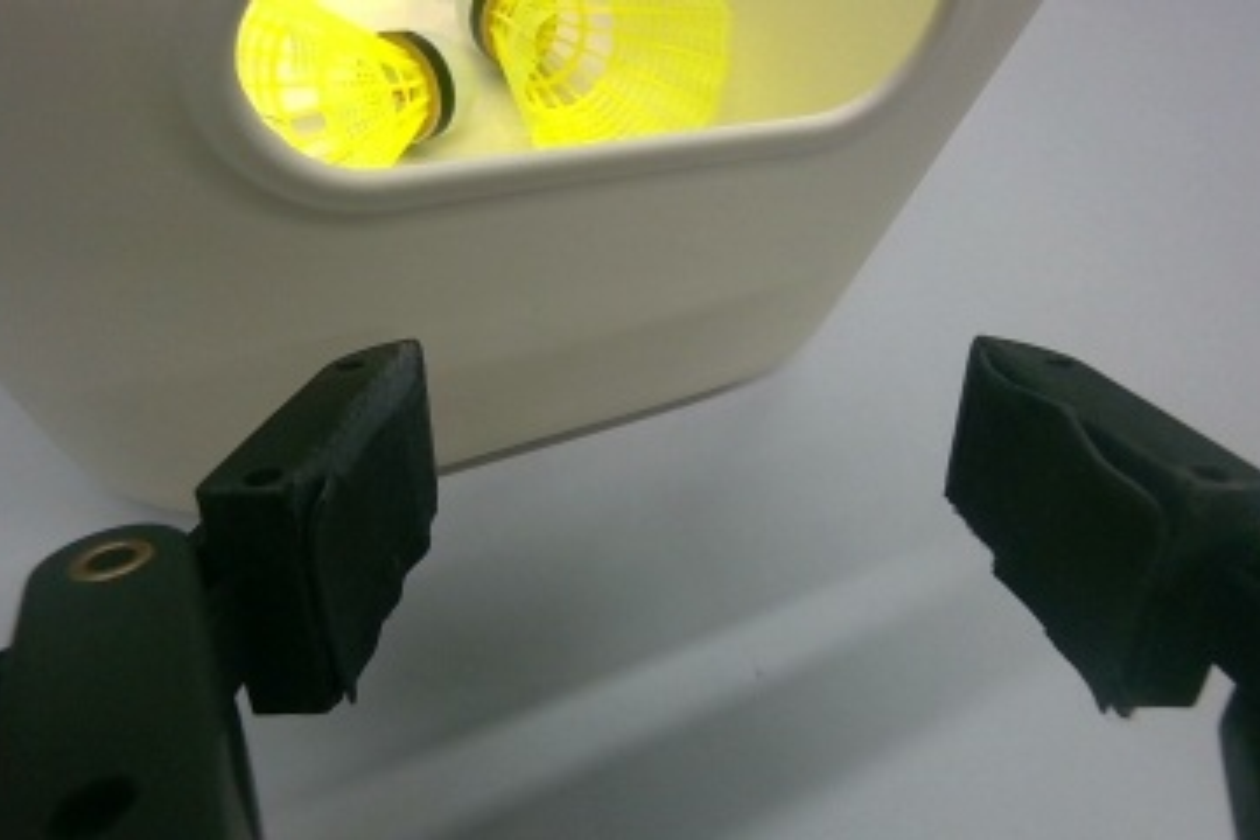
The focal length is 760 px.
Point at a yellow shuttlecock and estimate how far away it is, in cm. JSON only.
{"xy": [610, 61], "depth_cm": 22.2}
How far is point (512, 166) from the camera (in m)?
0.09
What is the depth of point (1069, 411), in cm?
8.4
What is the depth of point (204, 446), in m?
0.12
